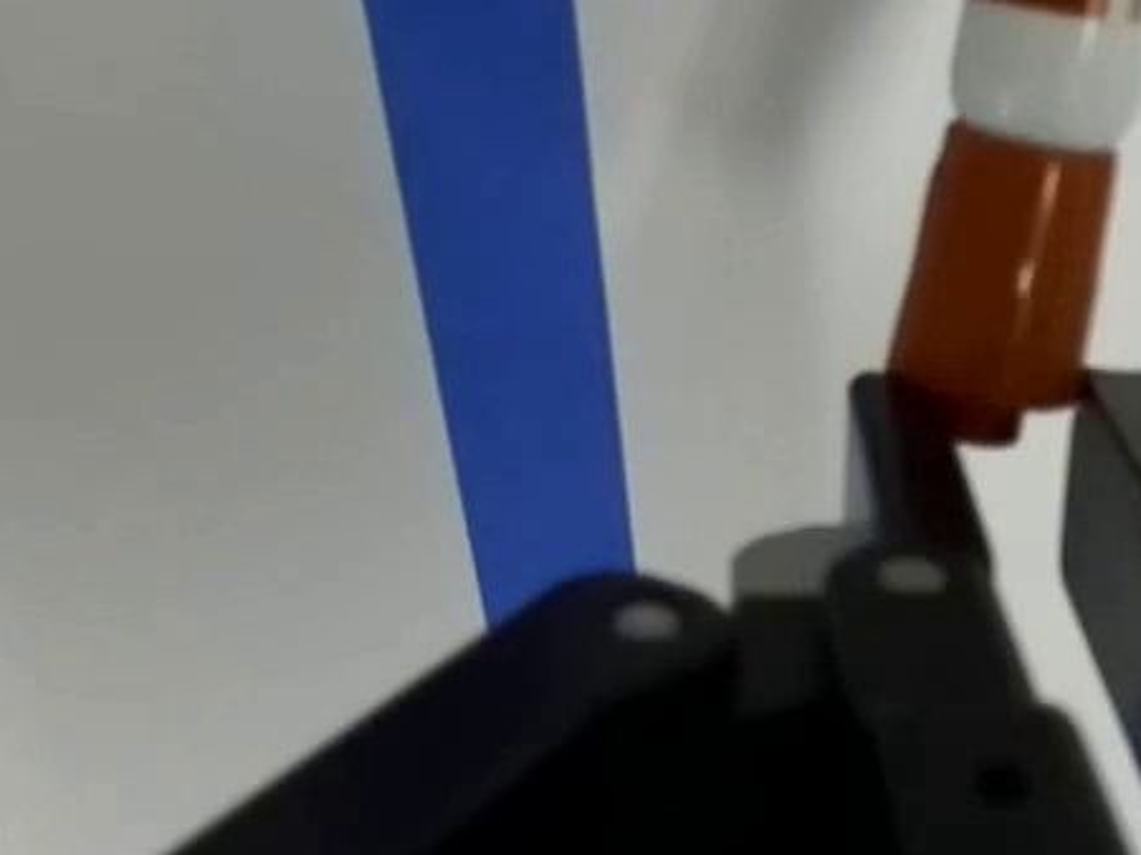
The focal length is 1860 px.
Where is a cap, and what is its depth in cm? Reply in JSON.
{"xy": [1018, 198], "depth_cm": 15.6}
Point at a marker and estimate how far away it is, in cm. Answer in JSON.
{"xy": [1041, 84], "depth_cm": 15.4}
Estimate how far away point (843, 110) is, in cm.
22.8
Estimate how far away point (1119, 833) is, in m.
0.094
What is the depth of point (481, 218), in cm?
23.8
